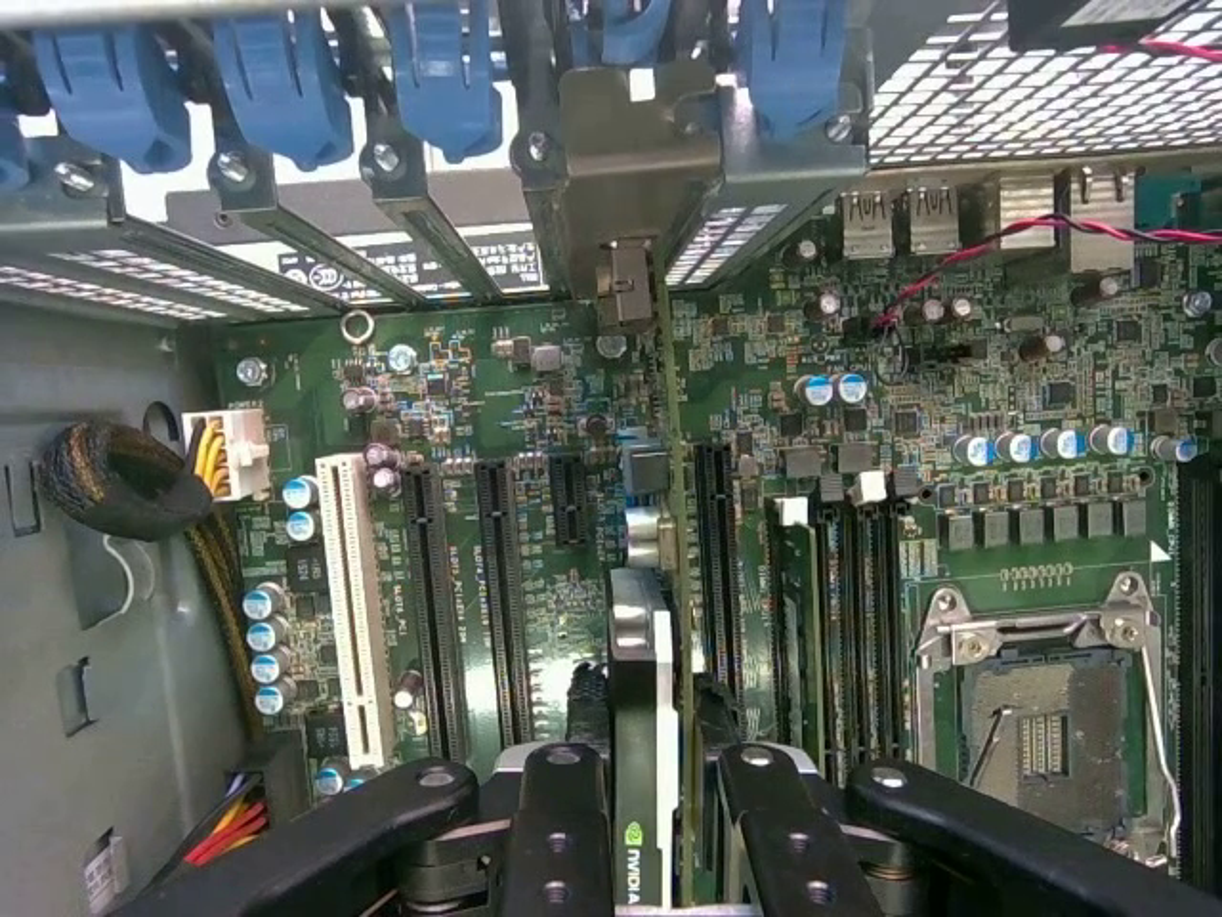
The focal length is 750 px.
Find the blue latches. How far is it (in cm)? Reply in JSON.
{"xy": [289, 85], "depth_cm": 8.5}
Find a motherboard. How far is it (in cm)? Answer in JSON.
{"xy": [993, 384], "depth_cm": 21.6}
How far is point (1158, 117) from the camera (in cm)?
15.5
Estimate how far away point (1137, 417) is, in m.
0.219
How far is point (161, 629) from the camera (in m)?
0.185
